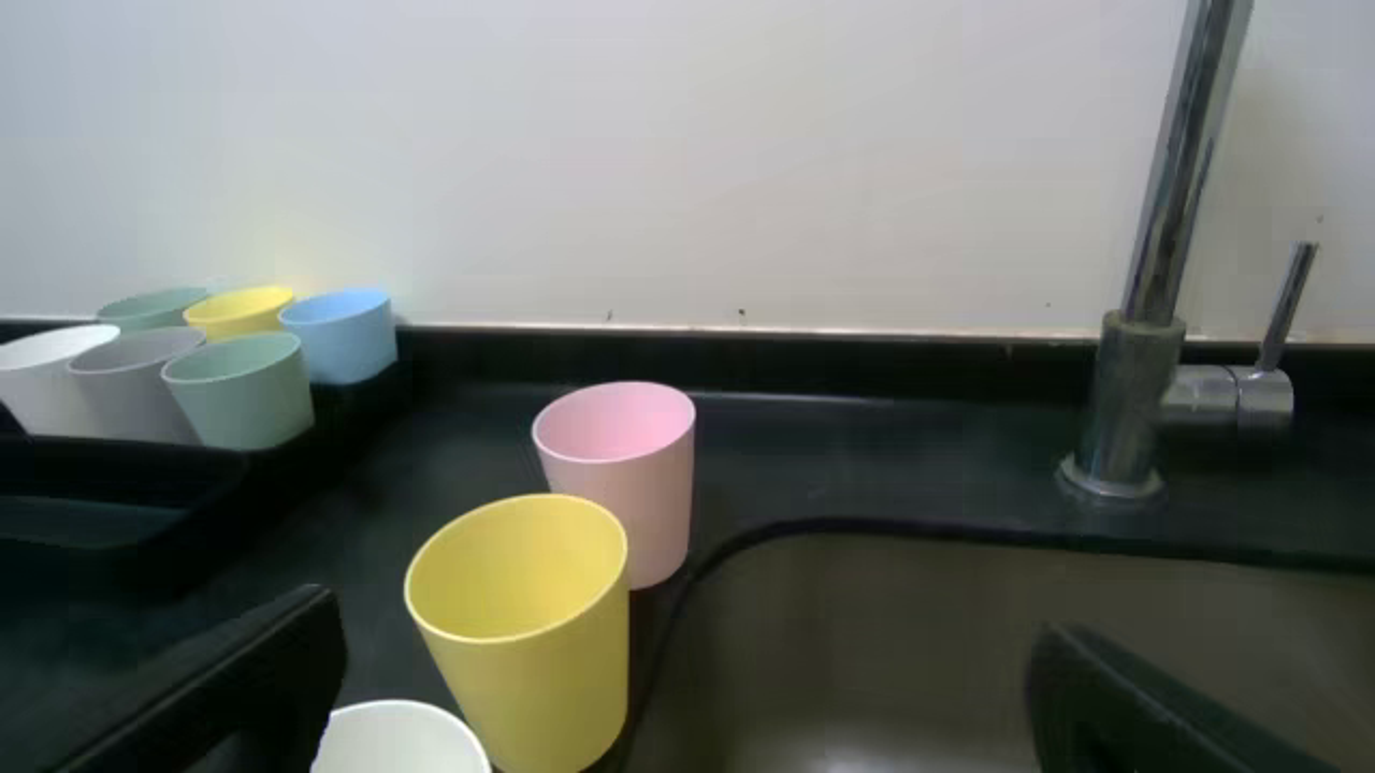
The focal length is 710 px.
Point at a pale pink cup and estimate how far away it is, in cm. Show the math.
Position in the image: (613, 430)
Opposite edges: (551, 485), (690, 485)
Size in pixels = 690 - 551 = 139 px
Physical size ≈ 6.3 cm
Depth = focal length × physical size / size in pixels = 710 × 6.3 / 139 = 32.2 cm
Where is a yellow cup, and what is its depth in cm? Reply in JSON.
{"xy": [518, 591], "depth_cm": 27.8}
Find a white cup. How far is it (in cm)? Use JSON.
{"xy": [398, 737], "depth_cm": 26.1}
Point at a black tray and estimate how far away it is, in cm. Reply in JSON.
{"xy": [164, 490], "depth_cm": 43.0}
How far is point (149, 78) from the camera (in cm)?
52.3
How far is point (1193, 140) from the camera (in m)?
0.32
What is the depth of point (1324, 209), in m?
0.40
